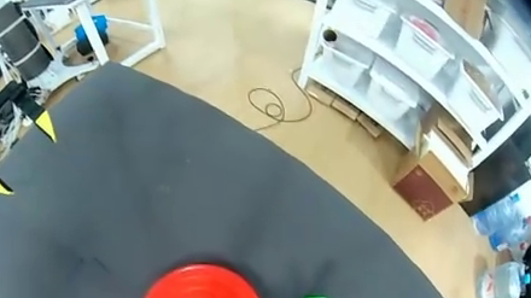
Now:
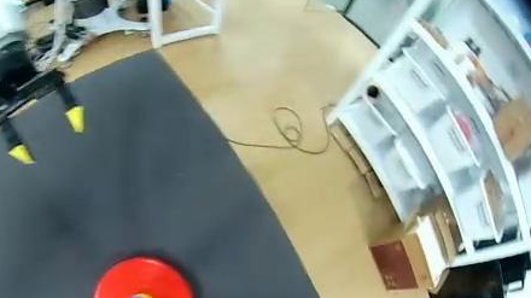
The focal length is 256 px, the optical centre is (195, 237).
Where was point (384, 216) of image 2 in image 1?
[392, 151]
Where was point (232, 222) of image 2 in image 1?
[265, 189]
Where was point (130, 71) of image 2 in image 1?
[95, 89]
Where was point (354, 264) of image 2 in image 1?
[385, 209]
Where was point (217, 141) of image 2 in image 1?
[212, 116]
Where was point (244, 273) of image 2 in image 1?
[301, 238]
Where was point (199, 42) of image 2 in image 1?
[150, 61]
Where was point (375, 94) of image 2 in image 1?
[333, 37]
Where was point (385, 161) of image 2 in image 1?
[369, 97]
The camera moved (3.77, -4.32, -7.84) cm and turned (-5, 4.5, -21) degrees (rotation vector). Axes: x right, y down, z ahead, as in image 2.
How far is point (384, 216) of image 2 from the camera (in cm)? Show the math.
Match in image 1: (392, 151)
Lens distortion: too large to triangulate
Depth ≈ 130.1 cm
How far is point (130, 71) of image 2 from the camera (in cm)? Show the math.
Match in image 1: (95, 89)
Lens distortion: too large to triangulate
Depth ≈ 51.5 cm
